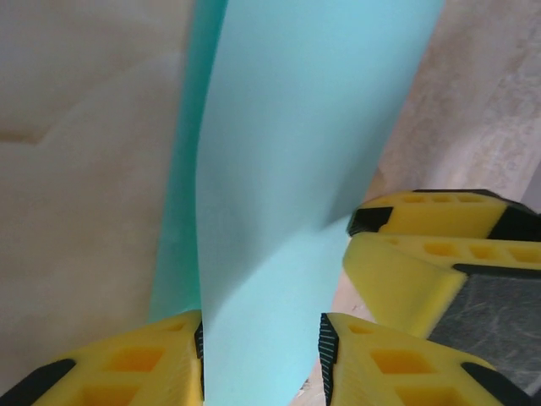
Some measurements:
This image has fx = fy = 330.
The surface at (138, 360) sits 0.073 m from the camera.
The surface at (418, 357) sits 0.069 m from the camera.
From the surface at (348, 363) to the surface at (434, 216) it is 0.095 m.
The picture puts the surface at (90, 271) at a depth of 0.075 m.
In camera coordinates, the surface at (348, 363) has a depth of 0.071 m.
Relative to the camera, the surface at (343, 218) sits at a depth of 0.144 m.
